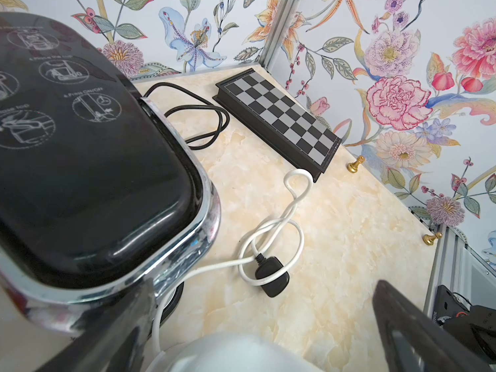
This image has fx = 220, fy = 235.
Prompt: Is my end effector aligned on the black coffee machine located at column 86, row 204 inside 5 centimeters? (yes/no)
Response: No.

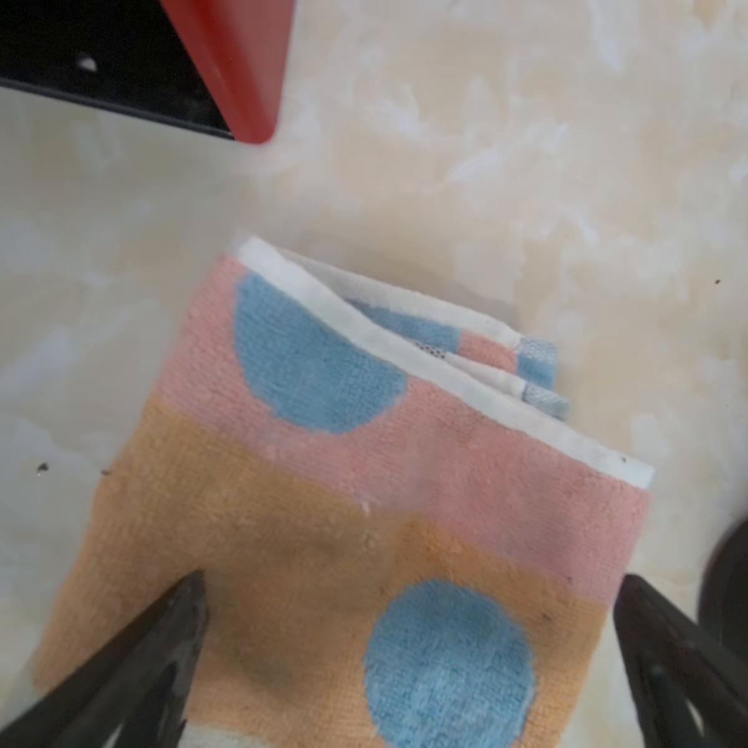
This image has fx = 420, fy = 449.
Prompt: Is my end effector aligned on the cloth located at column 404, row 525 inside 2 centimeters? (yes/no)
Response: Yes.

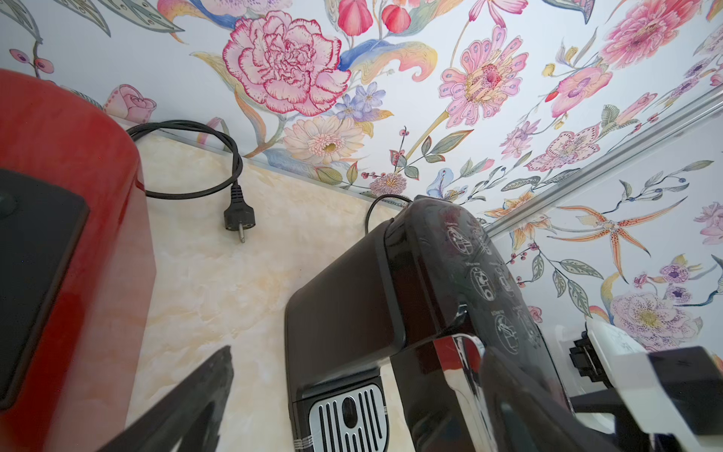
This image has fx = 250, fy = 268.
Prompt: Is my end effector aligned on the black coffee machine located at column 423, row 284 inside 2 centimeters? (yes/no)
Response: No.

